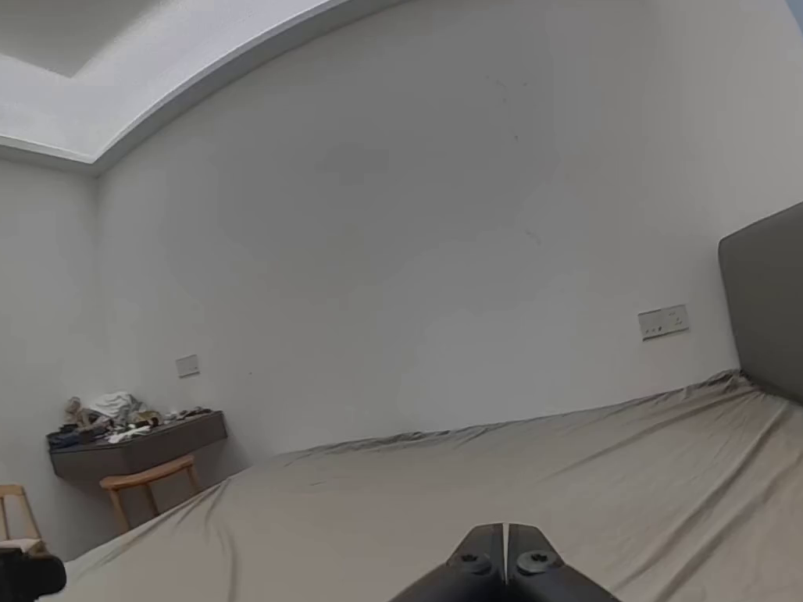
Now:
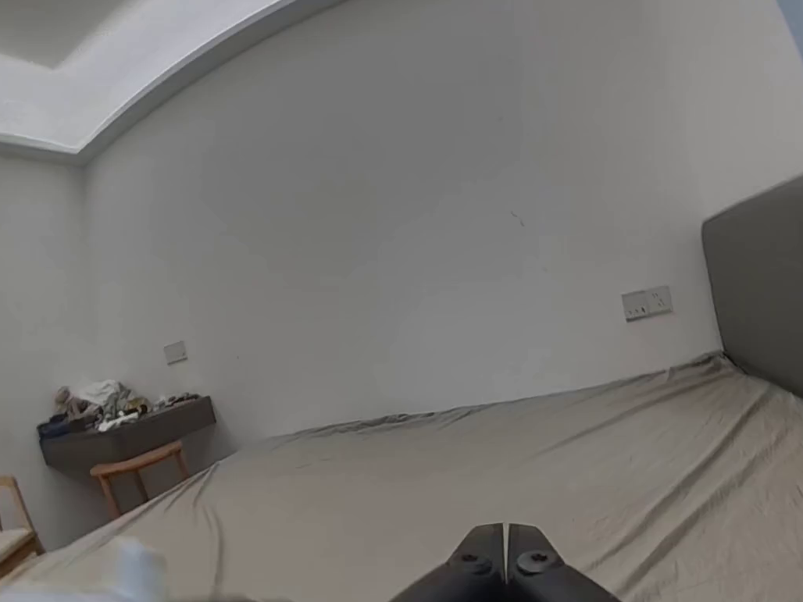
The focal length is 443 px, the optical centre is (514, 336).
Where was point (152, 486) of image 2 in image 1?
[163, 500]
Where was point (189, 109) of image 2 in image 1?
[206, 123]
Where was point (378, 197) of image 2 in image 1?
[395, 214]
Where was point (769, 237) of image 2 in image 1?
[789, 256]
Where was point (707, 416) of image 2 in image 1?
[727, 435]
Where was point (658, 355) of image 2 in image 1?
[675, 375]
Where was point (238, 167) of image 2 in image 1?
[255, 181]
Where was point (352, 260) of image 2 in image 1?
[368, 277]
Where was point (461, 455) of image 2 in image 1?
[478, 474]
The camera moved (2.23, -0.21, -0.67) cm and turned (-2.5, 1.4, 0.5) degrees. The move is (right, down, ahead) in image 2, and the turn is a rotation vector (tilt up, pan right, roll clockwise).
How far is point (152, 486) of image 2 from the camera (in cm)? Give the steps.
Match in image 1: (163, 500)
Lens distortion: too large to triangulate
Depth by eye ≈ 149.6 cm
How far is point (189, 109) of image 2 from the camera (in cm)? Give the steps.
Match in image 1: (206, 123)
Lens distortion: too large to triangulate
Depth by eye ≈ 166.5 cm
